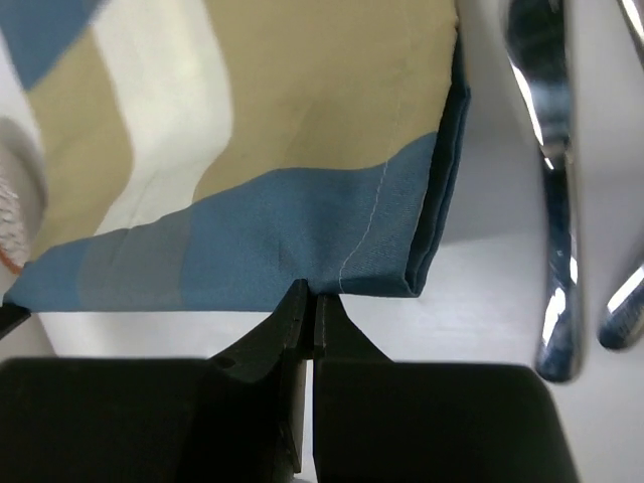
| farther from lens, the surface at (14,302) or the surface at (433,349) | The surface at (14,302). |
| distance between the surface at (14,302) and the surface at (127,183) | 179 mm. |
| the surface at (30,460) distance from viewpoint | 29 mm. |
